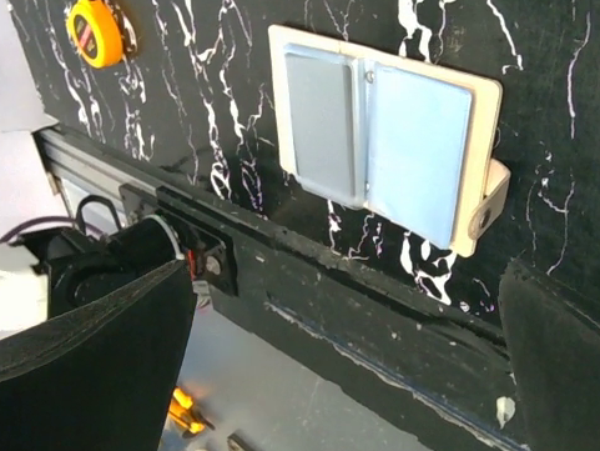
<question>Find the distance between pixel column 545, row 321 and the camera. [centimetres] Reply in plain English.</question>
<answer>Pixel column 545, row 321 is at a depth of 11.0 cm.</answer>
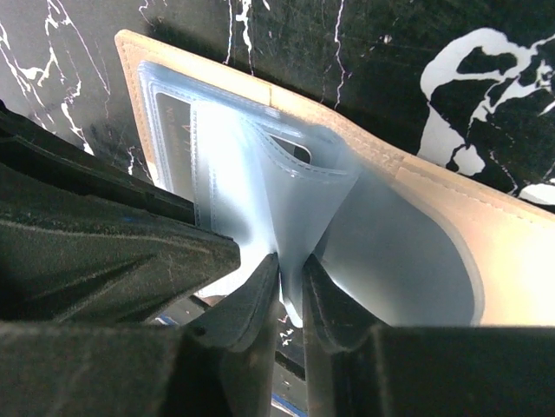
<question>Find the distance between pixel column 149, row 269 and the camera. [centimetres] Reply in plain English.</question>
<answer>Pixel column 149, row 269 is at a depth of 11.6 cm.</answer>
